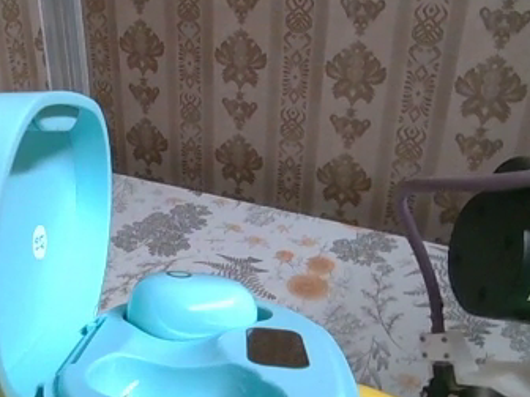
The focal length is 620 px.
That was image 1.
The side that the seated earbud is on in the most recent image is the left.
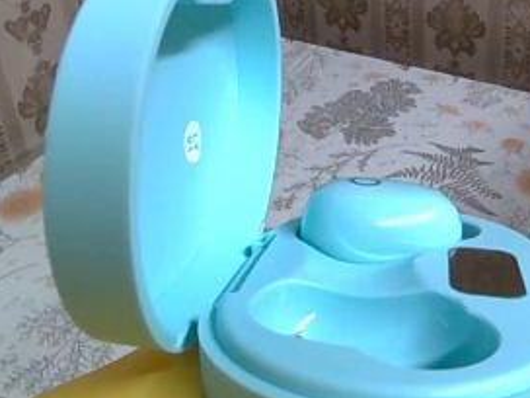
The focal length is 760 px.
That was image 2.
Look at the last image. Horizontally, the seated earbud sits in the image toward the right.
